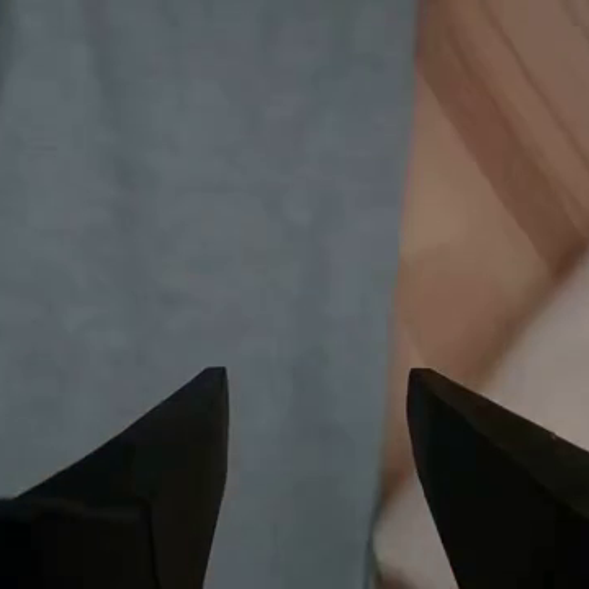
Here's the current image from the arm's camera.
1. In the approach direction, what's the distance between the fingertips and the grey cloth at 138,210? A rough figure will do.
12 cm.
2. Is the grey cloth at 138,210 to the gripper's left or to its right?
Left.
